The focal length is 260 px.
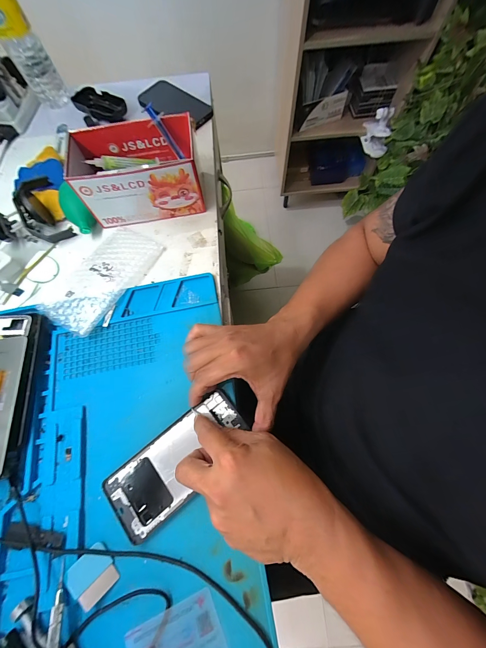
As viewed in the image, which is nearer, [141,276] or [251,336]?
[251,336]

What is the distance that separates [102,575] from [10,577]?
101 mm

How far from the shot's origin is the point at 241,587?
26.3 centimetres

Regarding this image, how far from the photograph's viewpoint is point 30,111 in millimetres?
540

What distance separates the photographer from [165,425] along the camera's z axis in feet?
1.021

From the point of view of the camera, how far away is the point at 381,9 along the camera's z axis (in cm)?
83.1

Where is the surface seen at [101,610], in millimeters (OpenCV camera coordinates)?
(-139, 281, 256)

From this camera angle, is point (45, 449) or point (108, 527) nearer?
point (108, 527)

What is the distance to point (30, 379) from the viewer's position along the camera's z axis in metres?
0.326

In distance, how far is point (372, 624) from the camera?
194 mm

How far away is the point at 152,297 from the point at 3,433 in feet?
0.753

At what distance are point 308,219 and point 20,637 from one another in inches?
58.26

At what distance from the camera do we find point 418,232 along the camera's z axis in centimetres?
24.7

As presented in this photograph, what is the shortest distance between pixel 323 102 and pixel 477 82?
1.439ft

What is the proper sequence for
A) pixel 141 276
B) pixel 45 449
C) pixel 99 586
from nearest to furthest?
pixel 99 586 < pixel 45 449 < pixel 141 276

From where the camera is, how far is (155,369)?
341 mm

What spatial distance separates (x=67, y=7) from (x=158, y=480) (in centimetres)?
76.5

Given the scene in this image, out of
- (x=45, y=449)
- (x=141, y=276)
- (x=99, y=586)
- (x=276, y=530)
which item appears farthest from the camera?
(x=141, y=276)

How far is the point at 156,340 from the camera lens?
35.5 centimetres

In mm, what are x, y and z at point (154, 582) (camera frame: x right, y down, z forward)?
(-89, 260, 263)

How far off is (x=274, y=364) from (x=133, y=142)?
397mm

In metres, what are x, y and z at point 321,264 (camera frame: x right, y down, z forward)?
(0.119, -0.090, 0.396)
